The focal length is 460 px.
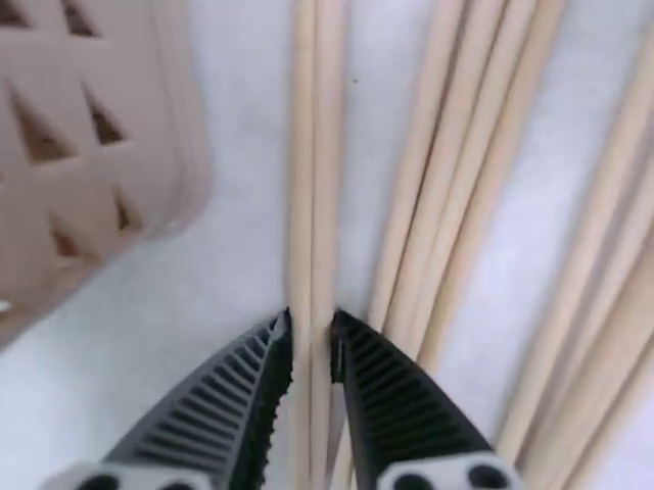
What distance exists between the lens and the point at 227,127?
0.099m

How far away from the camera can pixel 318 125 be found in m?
0.097

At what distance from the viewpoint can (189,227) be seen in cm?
10.8

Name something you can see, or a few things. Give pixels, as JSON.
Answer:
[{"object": "basket wall", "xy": [82, 153]}]

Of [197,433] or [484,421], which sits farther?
[484,421]

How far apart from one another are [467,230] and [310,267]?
0.037 metres

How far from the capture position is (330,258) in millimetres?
110

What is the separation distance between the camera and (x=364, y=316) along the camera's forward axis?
12.1cm

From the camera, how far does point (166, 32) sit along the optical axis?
9.0cm

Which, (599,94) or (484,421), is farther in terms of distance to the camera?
(484,421)

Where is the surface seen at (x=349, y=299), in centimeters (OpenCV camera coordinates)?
(0.9, 1.5, 11.9)

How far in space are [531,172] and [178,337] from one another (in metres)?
0.094

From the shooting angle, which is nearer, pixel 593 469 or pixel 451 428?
pixel 451 428

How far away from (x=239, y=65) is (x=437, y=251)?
60 mm

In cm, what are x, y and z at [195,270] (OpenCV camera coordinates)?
(-2.9, 0.7, 11.3)

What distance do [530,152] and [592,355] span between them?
0.056m

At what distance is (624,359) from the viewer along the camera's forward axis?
0.115m

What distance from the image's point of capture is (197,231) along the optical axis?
0.357 ft
